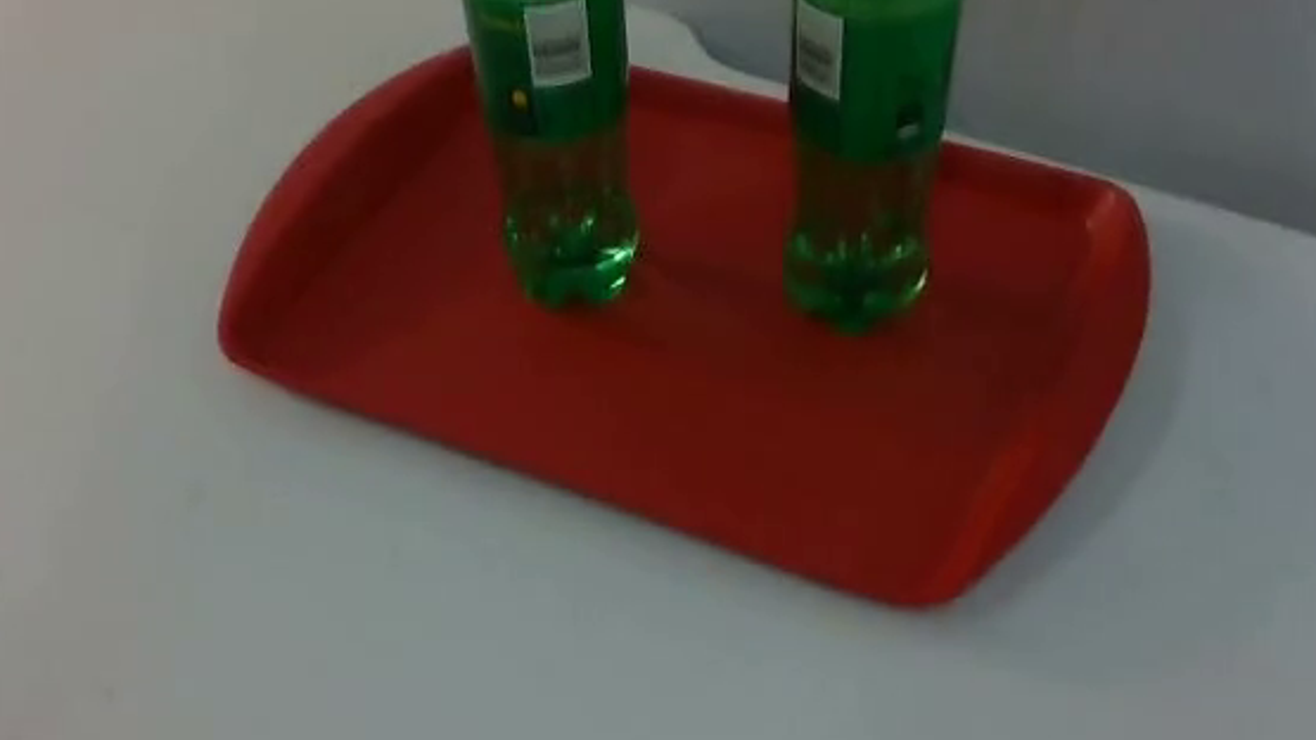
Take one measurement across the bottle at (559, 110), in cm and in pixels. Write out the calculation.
True size ≈ 5.6 cm
Endpoints: (485, 115), (625, 106)
Size in pixels = √((625 - 485)² + (115 - 106)²) = 140 px
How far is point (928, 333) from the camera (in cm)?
62.1
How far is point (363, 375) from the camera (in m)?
0.631
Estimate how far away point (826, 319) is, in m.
0.626
